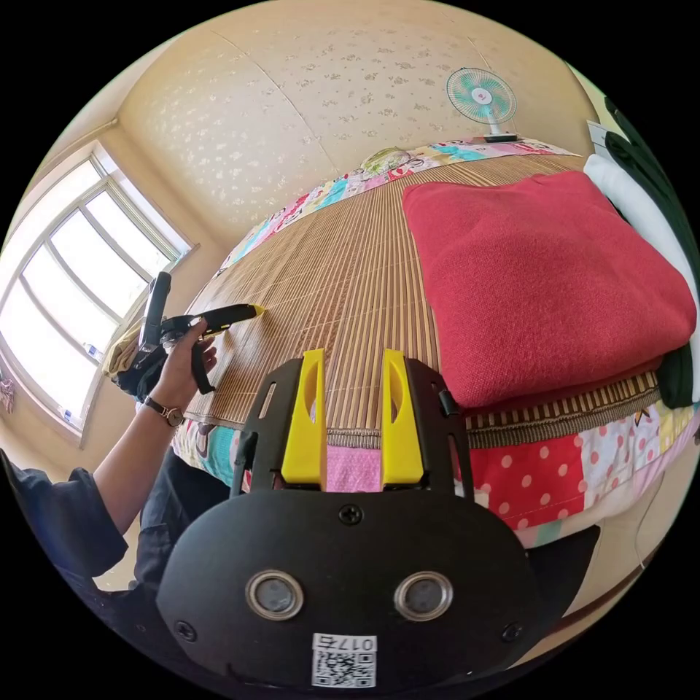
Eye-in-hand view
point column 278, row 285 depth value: 47.8 centimeters.
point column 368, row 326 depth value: 25.1 centimeters.
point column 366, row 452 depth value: 16.5 centimeters.
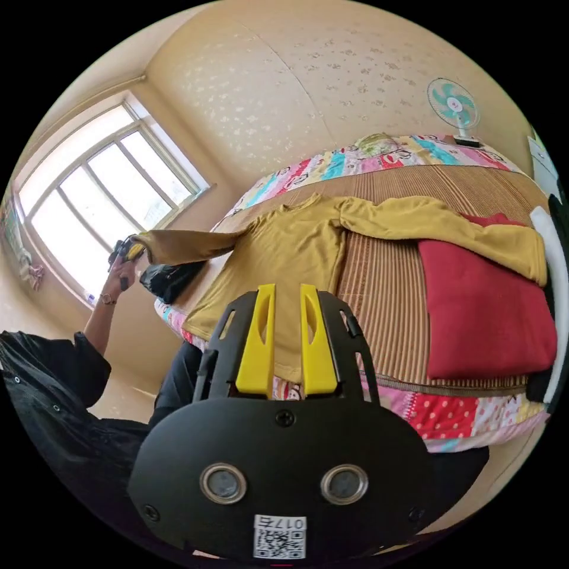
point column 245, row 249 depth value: 70.2 centimeters.
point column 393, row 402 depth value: 18.6 centimeters.
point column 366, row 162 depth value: 78.2 centimeters.
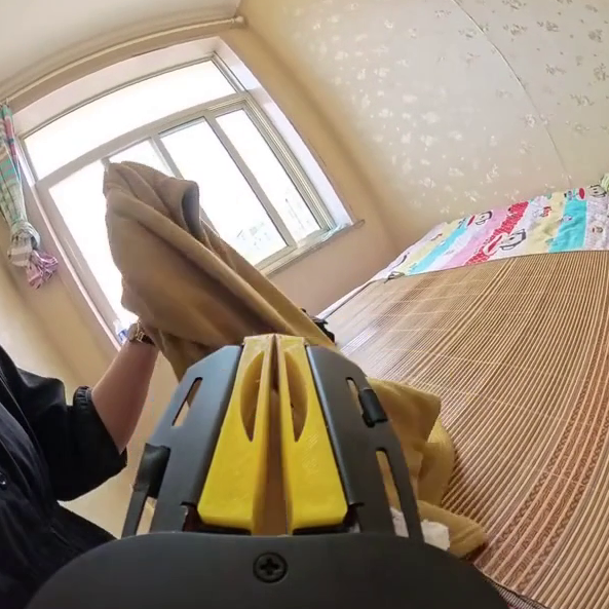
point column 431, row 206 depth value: 200.7 centimeters.
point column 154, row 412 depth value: 159.5 centimeters.
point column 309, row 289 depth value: 205.6 centimeters.
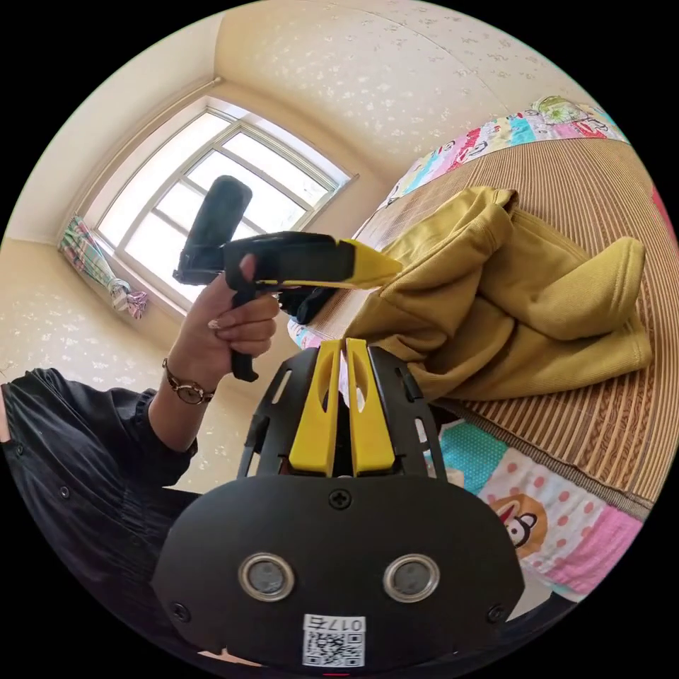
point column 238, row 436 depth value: 118.5 centimeters.
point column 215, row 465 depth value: 81.2 centimeters.
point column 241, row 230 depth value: 156.5 centimeters.
